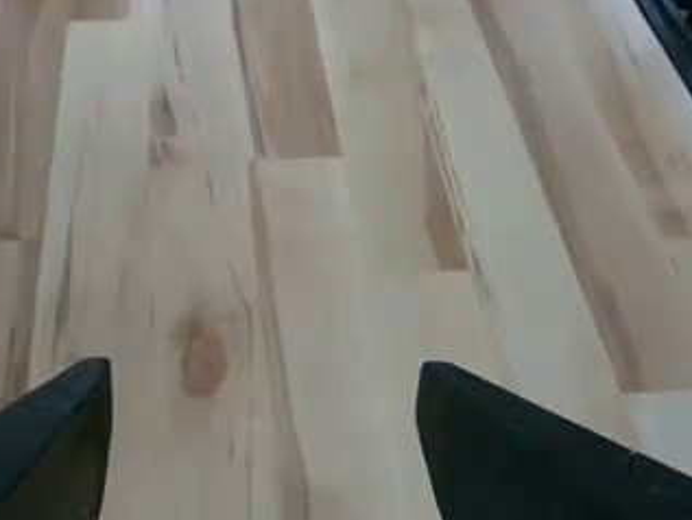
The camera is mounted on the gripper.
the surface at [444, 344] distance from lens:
11.1 inches
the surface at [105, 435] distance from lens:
3.7 inches
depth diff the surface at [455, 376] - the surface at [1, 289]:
-6.3 inches
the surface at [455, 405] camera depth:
3.8 inches
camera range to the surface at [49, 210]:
11.3 inches
